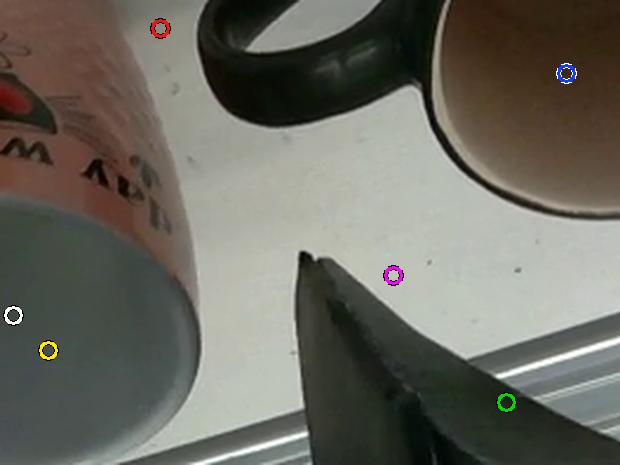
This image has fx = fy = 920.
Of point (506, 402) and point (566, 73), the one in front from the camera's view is point (506, 402).
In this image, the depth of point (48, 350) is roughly 16 cm.
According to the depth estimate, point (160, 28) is 20 cm from the camera.
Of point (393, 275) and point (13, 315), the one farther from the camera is point (393, 275).
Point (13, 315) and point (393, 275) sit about 13 cm from each other.
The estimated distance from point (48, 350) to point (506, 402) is 9 cm.
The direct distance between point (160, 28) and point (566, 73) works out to 9 cm.
